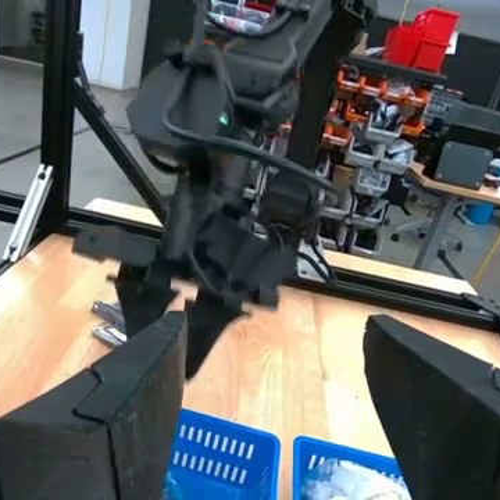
How far ahead of your fingertips is the blue basket seen at (224,453), counting only the way the gripper faces? Measure in millimeters. Digits only.
181
Need the left-right offset of the blue basket seen at (224,453) wrt the fingertips. Measure in millimeters.
left: 14
Compute the up-down displacement of the blue basket seen at (224,453) from the gripper's pointing axis in the gripper's own frame. Measure in millimeters.
down: 220
